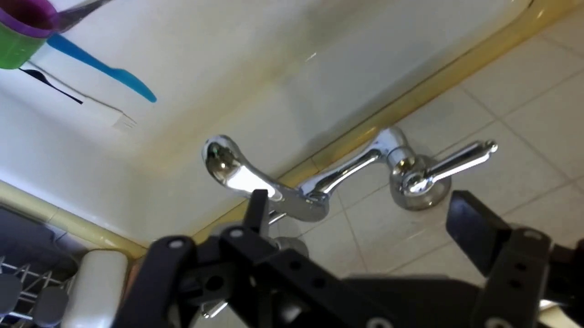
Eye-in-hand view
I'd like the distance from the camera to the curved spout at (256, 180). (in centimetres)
25.7

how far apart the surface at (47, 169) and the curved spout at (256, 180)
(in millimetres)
440

